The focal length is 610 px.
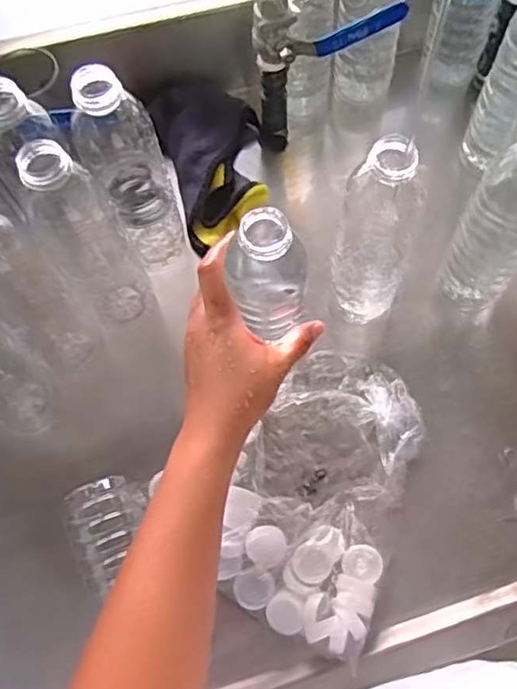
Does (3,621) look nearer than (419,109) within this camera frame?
Yes

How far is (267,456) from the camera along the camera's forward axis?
53.0cm

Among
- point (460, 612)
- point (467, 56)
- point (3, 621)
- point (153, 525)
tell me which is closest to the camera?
point (153, 525)

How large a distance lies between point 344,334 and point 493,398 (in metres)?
0.149

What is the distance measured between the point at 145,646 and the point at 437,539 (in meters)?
0.267

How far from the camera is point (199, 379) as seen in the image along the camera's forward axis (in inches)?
16.56

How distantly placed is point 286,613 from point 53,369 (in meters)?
0.292

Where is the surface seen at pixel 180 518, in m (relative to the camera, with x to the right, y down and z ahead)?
(-0.048, 0.107, 0.378)

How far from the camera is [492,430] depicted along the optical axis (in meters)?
0.533

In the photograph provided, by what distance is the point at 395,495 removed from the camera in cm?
50.5

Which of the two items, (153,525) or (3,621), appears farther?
(3,621)

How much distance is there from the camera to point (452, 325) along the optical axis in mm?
576

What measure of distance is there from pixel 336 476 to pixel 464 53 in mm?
468

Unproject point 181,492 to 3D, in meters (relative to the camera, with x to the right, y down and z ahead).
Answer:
(-0.049, 0.093, 0.385)

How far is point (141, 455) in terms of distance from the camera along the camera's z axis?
22.09 inches

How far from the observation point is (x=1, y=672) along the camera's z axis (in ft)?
1.683

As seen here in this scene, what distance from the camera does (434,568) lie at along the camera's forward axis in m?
0.491

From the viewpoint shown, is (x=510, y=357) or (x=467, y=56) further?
(x=467, y=56)

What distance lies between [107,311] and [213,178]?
17.1 centimetres

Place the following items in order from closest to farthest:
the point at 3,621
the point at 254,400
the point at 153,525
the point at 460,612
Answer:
the point at 153,525
the point at 254,400
the point at 460,612
the point at 3,621

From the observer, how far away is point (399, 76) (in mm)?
722

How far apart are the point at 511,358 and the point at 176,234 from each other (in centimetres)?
34.1

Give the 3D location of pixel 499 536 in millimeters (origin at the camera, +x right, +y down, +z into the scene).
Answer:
(202, 161, 498)
